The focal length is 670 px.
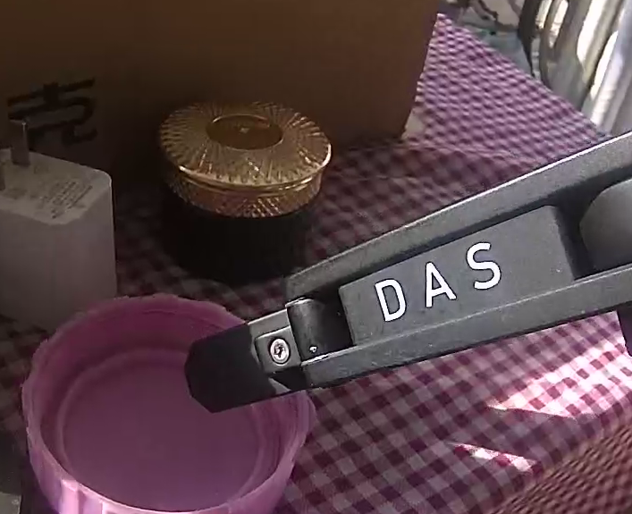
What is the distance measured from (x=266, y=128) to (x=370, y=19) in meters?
0.07

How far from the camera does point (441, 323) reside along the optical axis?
85 mm

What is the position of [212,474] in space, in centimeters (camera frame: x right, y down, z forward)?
(-2.4, 5.1, 15.1)

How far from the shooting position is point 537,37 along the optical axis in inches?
49.50

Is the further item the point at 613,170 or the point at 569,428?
the point at 569,428

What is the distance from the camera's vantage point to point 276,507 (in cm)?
15.8

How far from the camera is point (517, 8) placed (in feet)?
4.04

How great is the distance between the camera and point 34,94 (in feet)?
0.64

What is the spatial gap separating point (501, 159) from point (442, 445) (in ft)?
0.52

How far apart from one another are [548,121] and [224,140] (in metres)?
0.23

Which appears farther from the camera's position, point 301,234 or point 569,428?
point 301,234

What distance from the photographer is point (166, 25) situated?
205mm

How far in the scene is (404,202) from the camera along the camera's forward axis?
0.876 feet

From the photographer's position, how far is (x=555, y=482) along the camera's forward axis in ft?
0.63

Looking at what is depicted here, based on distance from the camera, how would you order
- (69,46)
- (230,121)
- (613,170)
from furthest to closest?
(230,121) > (69,46) > (613,170)

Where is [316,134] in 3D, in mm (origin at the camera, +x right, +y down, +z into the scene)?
(1, -40, 218)

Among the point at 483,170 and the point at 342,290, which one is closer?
the point at 342,290

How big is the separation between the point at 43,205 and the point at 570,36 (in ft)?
4.04

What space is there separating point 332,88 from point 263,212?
0.09 m

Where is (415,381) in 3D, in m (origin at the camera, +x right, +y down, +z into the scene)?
(0.030, 0.037, 0.199)

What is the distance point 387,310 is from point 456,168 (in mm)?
211

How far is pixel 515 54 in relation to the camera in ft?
4.11

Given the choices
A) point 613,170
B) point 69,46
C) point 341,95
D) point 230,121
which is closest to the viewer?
point 613,170
